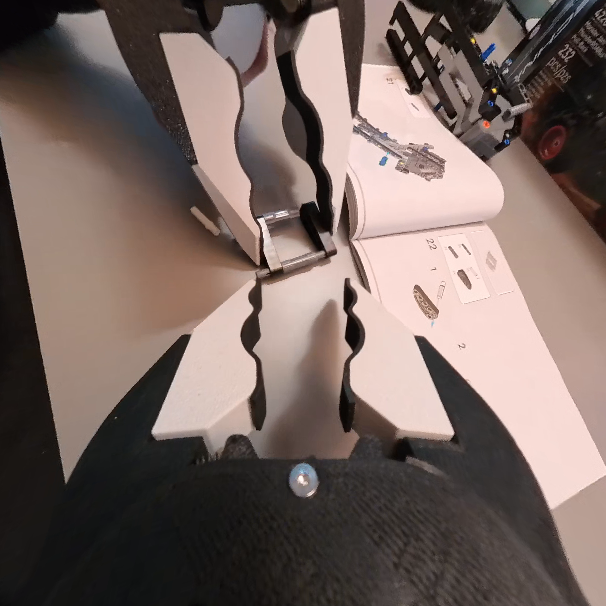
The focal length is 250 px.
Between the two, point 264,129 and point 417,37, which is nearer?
point 264,129

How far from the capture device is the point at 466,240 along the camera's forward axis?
20.4 cm

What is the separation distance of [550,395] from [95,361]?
28.7 cm

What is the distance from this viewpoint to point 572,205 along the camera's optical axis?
0.829 feet

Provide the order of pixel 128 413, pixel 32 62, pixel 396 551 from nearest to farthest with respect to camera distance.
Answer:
pixel 396 551 < pixel 128 413 < pixel 32 62

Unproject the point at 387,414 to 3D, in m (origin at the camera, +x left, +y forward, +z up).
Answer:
(-0.022, 0.065, -0.029)

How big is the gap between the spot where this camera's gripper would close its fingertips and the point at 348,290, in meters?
0.039

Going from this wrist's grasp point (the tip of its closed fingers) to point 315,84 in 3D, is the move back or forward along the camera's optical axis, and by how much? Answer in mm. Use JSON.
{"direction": "back", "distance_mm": 36}

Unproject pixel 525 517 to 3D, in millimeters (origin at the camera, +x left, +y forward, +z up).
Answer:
(-42, 48, -41)

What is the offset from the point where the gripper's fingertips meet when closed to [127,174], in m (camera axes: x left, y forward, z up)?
(0.113, 0.011, 0.068)

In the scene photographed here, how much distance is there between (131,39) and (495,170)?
0.954 feet

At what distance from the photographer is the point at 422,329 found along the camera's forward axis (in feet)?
0.569

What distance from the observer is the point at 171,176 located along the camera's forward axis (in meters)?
0.169

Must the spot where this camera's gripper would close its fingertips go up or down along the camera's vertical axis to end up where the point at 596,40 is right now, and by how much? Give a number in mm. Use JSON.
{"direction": "up", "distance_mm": 197}

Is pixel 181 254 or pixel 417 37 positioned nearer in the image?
pixel 181 254

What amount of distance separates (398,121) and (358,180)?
111mm

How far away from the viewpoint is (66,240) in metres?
0.143

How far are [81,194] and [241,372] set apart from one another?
0.534 feet

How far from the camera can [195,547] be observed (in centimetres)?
4.1

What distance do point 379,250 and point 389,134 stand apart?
0.110 m

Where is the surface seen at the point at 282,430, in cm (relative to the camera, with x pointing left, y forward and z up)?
(1.1, 13.8, -6.9)

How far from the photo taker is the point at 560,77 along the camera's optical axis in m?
0.228

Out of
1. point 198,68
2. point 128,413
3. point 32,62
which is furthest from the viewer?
point 32,62

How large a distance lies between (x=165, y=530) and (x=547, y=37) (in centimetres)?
43.8

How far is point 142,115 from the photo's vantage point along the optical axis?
0.585ft

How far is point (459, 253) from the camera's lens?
0.651 ft
